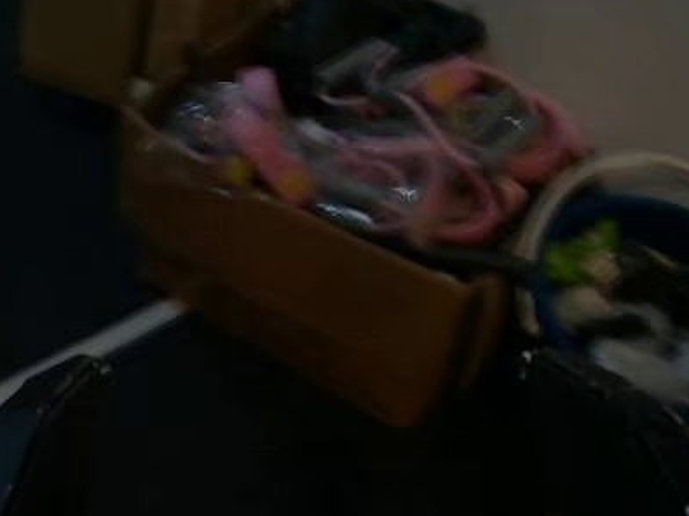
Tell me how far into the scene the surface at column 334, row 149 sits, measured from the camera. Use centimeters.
The camera is 88.3 cm from the surface at column 334, row 149.
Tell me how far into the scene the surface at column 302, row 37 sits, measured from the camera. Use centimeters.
The camera is 99.6 cm from the surface at column 302, row 37.
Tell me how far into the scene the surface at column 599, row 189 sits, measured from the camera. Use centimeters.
The camera is 96.7 cm from the surface at column 599, row 189.
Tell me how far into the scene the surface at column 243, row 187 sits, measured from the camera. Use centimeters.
The camera is 83.1 cm from the surface at column 243, row 187.
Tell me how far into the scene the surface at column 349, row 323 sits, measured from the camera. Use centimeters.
The camera is 89.8 cm from the surface at column 349, row 323.
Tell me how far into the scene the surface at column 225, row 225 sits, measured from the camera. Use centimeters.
The camera is 88.2 cm from the surface at column 225, row 225.
